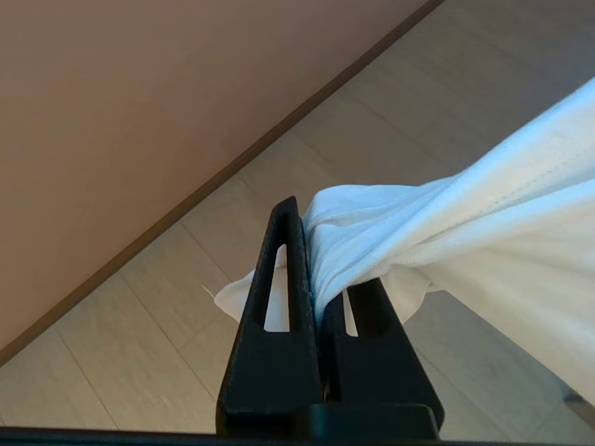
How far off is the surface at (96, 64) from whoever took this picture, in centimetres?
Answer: 54.7 centimetres.
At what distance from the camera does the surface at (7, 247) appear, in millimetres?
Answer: 650 millimetres.
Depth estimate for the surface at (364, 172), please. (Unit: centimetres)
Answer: 103.3 centimetres.
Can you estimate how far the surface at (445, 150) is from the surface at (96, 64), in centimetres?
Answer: 81.8 centimetres.
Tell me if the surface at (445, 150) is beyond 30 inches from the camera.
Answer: Yes.
